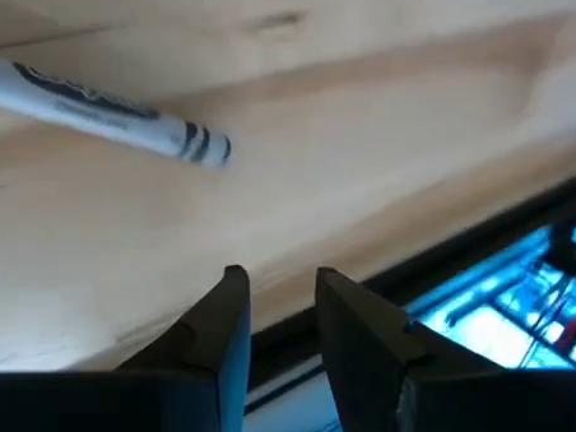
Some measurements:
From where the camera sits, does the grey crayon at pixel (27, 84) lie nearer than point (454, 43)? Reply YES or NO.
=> YES
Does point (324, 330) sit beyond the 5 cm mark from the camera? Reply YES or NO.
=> YES
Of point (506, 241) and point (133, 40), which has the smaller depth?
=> Point (133, 40) is closer.
